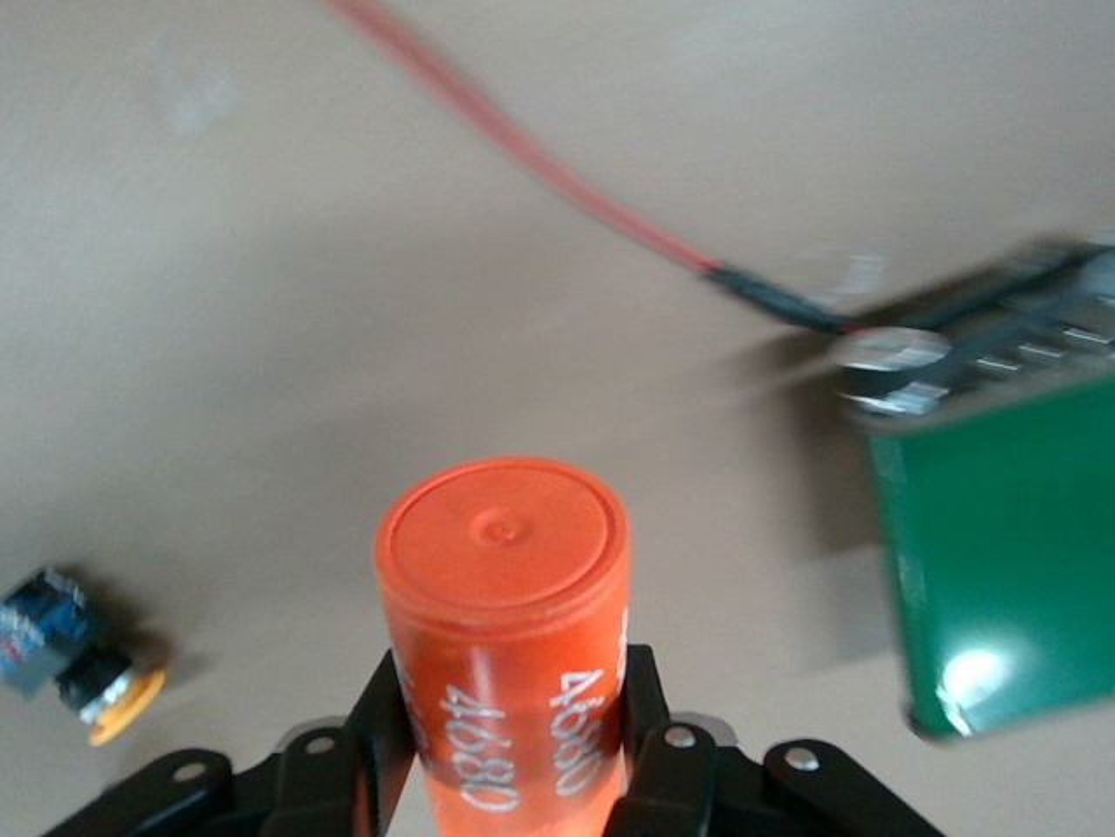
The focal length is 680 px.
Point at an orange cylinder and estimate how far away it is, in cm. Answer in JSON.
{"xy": [500, 557], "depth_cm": 11.6}
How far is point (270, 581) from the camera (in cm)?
31.9
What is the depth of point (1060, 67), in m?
0.238
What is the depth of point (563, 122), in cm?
24.1
